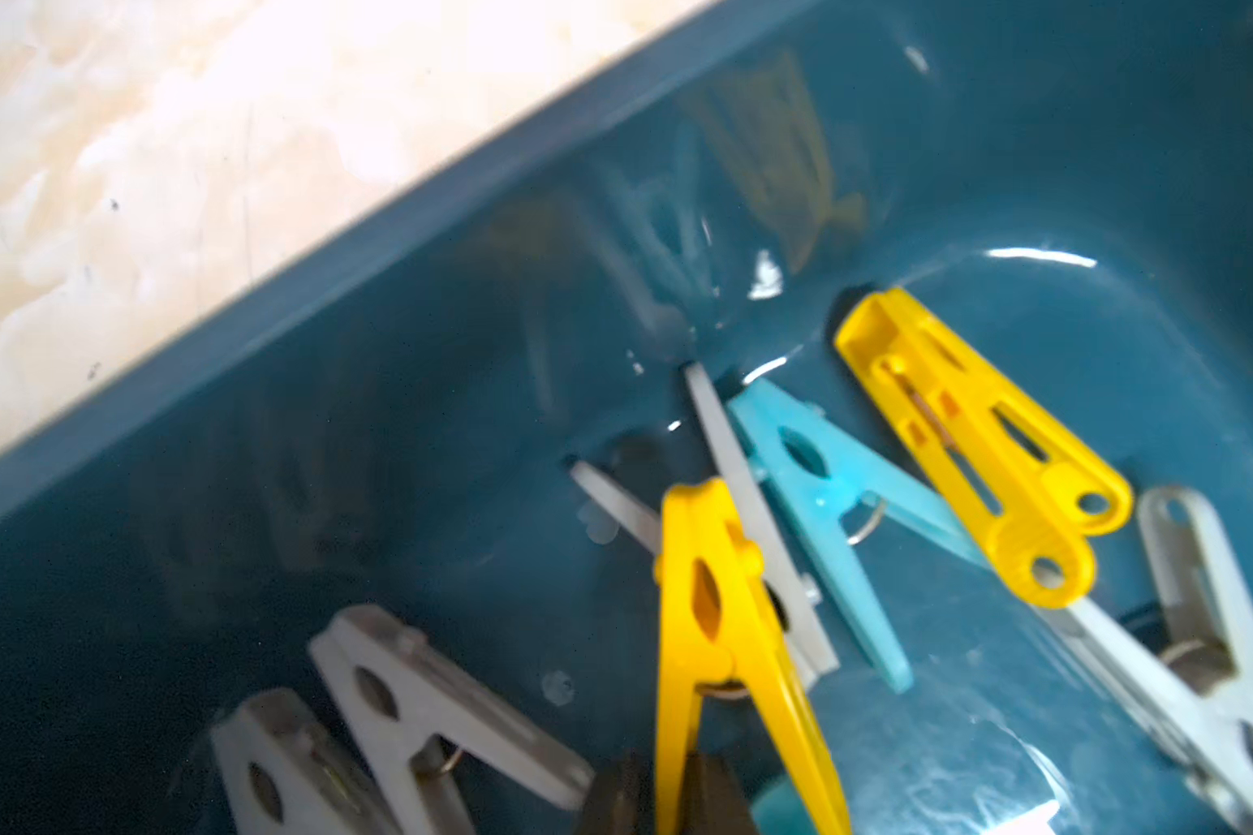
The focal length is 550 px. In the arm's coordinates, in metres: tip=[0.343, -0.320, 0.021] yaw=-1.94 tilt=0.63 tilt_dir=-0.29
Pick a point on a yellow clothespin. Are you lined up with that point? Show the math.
Yellow clothespin: at (721, 652)
Where the gripper would land if lowered vertically: (658, 784)
Offset right in the picture ≈ 0.011 m
Offset up in the picture ≈ 0.022 m
Picture right, in the arm's axes = (cos(yaw), sin(yaw)) = (cos(-1.94), sin(-1.94)) = (-0.361, -0.933)
Picture up, in the arm's axes = (-sin(yaw), cos(yaw)) = (0.933, -0.361)
Move = offset right * picture right + offset up * picture up = 0.011 * (-0.361, -0.933) + 0.022 * (0.933, -0.361) = (0.017, -0.018) m
Goal = tip + move = (0.343, -0.320) + (0.017, -0.018) = (0.360, -0.338) m
Distance to move = sqrt(0.017^2 + (-0.018)^2) = 0.025 m
Lined up (within 0.02 m)? 0.025 >= 0.02, so no
